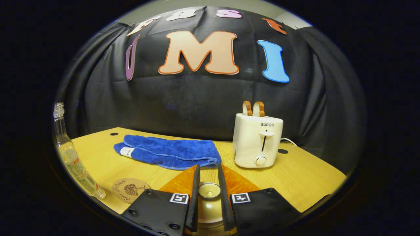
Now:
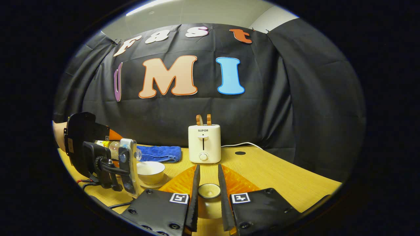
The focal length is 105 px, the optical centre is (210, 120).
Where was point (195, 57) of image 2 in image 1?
[234, 35]
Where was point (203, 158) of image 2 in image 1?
[260, 163]
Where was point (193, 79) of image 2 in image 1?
[234, 56]
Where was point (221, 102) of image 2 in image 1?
[266, 89]
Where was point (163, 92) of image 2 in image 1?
[194, 68]
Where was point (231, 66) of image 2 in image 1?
[274, 51]
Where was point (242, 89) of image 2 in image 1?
[287, 78]
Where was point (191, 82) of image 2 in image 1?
[231, 60]
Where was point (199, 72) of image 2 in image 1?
[239, 51]
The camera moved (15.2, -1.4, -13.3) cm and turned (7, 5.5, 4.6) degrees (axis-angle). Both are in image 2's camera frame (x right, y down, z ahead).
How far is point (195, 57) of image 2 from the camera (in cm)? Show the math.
Same point in image 1: (234, 35)
Lens distortion: too large to triangulate
Depth ≈ 58.8 cm
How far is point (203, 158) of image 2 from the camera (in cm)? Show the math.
Same point in image 1: (260, 163)
Lens distortion: too large to triangulate
Depth ≈ 37.3 cm
